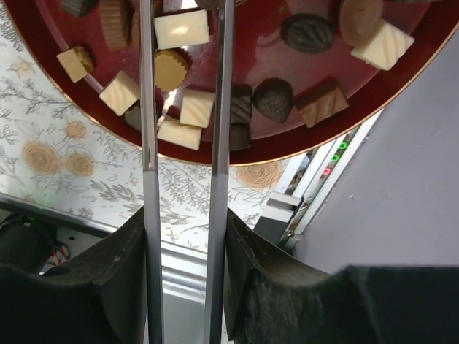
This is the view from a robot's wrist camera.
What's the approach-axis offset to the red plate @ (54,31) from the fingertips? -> about 155mm
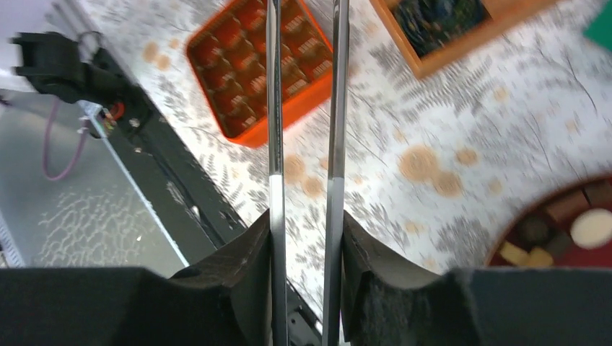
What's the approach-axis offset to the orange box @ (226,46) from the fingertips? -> about 354mm
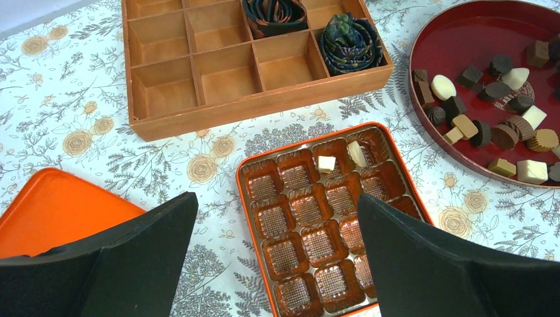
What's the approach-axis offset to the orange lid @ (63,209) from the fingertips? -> about 99mm
